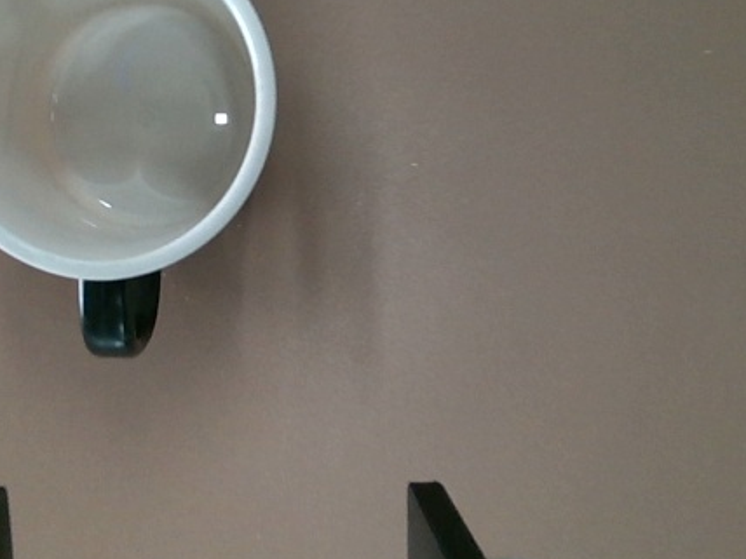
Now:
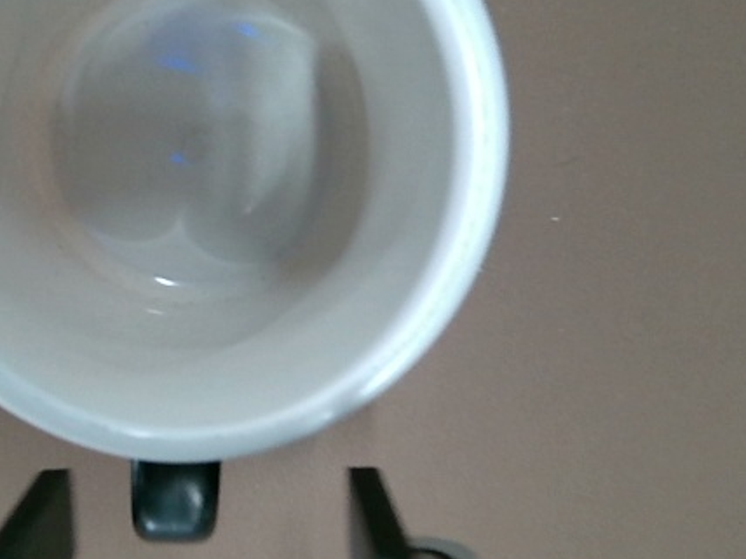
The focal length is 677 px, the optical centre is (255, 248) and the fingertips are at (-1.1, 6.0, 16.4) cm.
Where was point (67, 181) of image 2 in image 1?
[59, 145]
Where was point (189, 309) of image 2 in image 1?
[143, 229]
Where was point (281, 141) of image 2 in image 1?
[208, 112]
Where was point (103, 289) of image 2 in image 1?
[84, 215]
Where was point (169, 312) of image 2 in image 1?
[128, 229]
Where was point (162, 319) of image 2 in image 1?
[121, 231]
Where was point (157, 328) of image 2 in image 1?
[116, 233]
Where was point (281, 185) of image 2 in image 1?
[208, 145]
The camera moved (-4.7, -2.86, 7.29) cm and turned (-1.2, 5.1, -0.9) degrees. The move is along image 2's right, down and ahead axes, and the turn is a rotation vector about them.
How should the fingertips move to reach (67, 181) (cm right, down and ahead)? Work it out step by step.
In image 1: (59, 145)
Lens distortion: small
With the camera's turn undone = (59, 145) rotated by (1.2, -5.1, 0.9) degrees = (-7, 123)
Parallax in x = -7 - 67 = -74 px
Pixels from centre = -7 - 255 = -262 px
Depth = (focal length × move right - pixels from centre × move ahead) / parallax = (677 × (-4.7) - (-262) × 7.29) / (-74) = (-3181.9 - (-1909.98)) / (-74) = -1271.92 / (-74) = 17.2 cm
Right of the camera = (x - centre x) × depth / focal length = (67 - 255) × 17.2 / 677 = -4.8 cm
Down from the camera = (y - centre y) × depth / focal length = (181 - 248) × 17.2 / 677 = -1.7 cm
Offset = (right, down, depth) - fingertips = (-4.8, -1.7, 17.2) - (-1.1, 6.0, 16.4) = (-3.7, -7.7, 0.8) cm
If I closed now, would that point be between the fingertips? no
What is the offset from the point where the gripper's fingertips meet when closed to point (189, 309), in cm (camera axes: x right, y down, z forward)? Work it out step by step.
In image 1: (143, 229)
Lens distortion: small
With the camera's turn undone = (143, 229) rotated by (1.2, -5.1, 0.9) degrees = (80, 212)
Parallax in x = 80 - 189 = -109 px
Pixels from centre = 80 - 255 = -175 px
Depth = (focal length × move right - pixels from centre × move ahead) / parallax = (677 × (-4.7) - (-175) × 7.29) / (-109) = (-3181.9 - (-1275.75)) / (-109) = -1906.15 / (-109) = 17.5 cm
Right of the camera = (x - centre x) × depth / focal length = (189 - 255) × 17.5 / 677 = -1.7 cm
Down from the camera = (y - centre y) × depth / focal length = (309 - 248) × 17.5 / 677 = 1.6 cm
Offset = (right, down, depth) - fingertips = (-1.7, 1.6, 17.5) - (-1.1, 6.0, 16.4) = (-0.6, -4.4, 1.1) cm
If I closed now, would that point be between the fingertips? no
